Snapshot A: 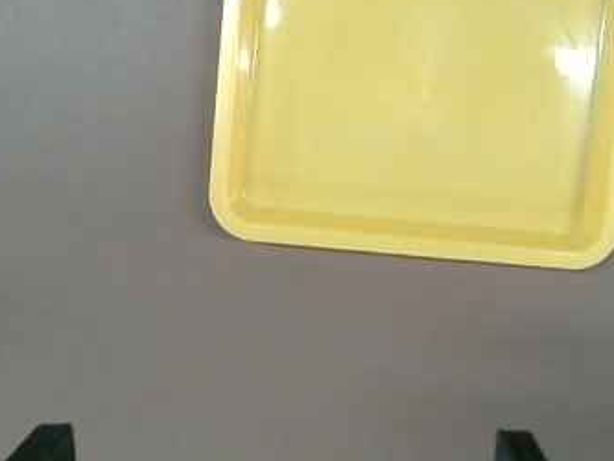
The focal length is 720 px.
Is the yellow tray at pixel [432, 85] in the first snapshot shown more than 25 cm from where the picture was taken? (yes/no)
Yes
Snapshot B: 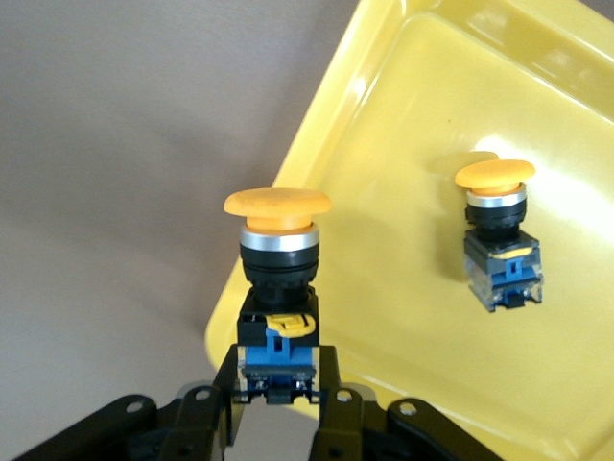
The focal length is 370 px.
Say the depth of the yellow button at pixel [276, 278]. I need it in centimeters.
13.2
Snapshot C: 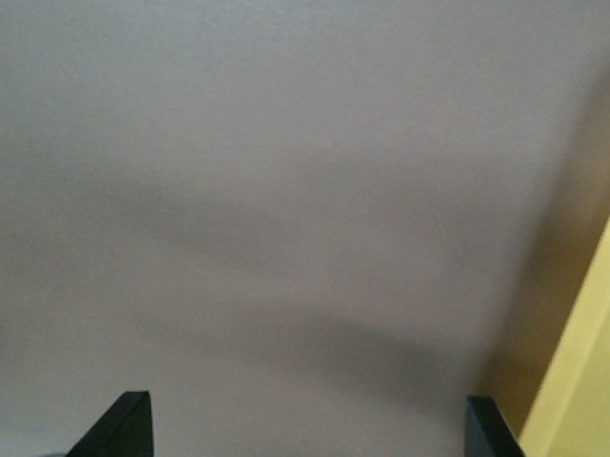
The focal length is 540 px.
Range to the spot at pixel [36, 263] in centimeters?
30.6
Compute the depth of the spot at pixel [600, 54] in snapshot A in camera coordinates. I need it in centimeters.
56.7
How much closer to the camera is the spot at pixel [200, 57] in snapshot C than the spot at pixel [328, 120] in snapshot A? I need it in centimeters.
32.5
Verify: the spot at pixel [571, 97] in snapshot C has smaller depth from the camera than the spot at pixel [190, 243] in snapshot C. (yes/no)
Yes
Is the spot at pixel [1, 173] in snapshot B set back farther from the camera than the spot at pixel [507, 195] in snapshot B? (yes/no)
Yes
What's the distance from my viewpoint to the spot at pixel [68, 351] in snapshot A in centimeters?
62.8
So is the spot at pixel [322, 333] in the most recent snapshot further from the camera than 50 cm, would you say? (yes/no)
No
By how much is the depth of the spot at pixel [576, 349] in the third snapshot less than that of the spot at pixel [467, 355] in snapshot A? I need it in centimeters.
37.2
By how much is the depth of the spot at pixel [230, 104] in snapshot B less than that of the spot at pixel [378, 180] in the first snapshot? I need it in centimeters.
38.0
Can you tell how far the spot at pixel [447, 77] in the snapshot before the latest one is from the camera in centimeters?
20.2
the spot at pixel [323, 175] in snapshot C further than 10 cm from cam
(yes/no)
Yes
